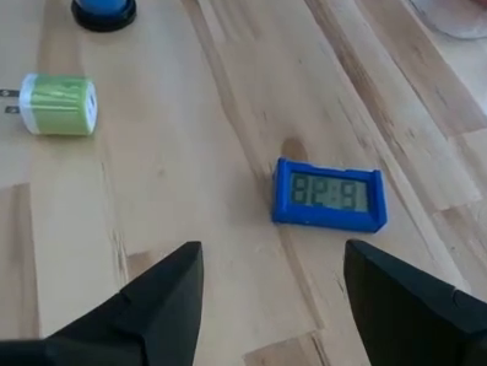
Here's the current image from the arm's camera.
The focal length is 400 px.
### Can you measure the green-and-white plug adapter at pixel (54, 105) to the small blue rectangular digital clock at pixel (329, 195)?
16.0 cm

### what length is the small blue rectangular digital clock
6.3 cm

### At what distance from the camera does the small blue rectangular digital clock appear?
22.5 cm

